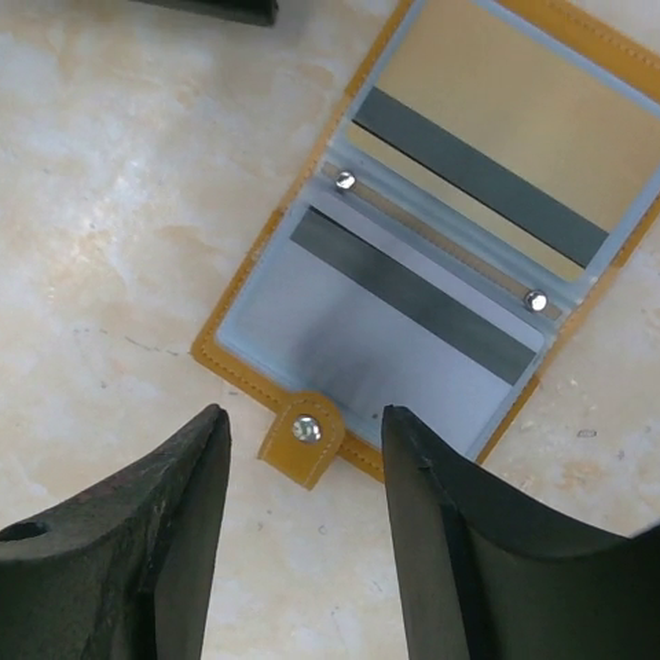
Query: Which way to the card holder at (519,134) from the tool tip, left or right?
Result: right
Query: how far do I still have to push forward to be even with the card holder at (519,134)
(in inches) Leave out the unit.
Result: 3.3
